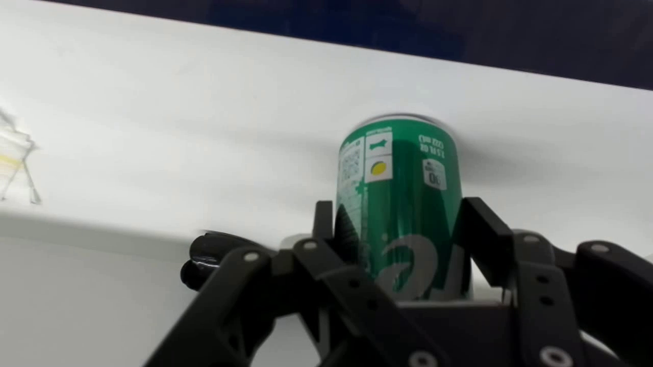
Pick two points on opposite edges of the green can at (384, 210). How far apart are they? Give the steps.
Real span ≈ 5.1 cm
Opposite edges: (336, 215), (459, 203)
Apparent span = √((459 − 336)² + (215 − 203)²) = 124 px
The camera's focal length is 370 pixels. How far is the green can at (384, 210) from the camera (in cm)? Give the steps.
Depth = focal length × real span / apparent span = 370 × 5.1 / 124 = 15.2 cm
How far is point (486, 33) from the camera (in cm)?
13.7
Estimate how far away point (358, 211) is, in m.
0.149
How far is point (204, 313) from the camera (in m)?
0.091
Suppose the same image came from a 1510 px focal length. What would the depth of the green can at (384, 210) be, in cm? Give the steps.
Depth = focal length × real span / apparent span = 1510 × 5.1 / 124 = 62.1 cm
